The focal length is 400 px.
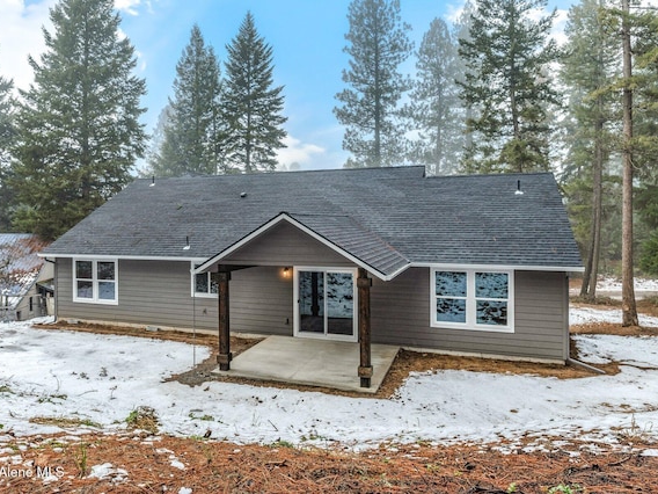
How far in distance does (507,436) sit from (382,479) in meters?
2.67

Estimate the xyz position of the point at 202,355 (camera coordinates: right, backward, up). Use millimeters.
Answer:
(-3134, -9723, -2671)

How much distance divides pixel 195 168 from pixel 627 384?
93.4 feet

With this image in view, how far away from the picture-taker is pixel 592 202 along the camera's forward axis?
2300cm

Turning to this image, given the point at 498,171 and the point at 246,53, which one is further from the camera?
the point at 246,53

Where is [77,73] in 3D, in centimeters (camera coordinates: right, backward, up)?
(-1421, -2200, 976)

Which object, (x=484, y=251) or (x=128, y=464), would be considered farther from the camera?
(x=484, y=251)

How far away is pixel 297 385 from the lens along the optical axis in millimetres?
7710

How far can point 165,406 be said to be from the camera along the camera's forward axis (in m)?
6.45

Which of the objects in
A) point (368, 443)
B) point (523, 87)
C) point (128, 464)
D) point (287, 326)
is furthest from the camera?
point (523, 87)

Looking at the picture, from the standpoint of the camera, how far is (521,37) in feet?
64.0

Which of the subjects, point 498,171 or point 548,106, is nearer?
point 498,171

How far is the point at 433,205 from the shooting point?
39.3ft

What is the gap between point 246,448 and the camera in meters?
4.49

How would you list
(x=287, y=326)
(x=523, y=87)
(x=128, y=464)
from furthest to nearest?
(x=523, y=87) > (x=287, y=326) > (x=128, y=464)

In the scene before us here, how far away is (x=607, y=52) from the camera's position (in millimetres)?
20485

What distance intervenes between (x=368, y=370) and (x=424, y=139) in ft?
100.0

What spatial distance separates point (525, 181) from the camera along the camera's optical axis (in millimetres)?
12136

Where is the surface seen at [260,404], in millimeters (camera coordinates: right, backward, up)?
(-1178, -6746, -2672)

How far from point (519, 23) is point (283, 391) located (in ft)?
69.0

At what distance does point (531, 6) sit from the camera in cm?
1963

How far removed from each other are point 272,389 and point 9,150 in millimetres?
23061

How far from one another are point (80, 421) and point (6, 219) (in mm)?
27198
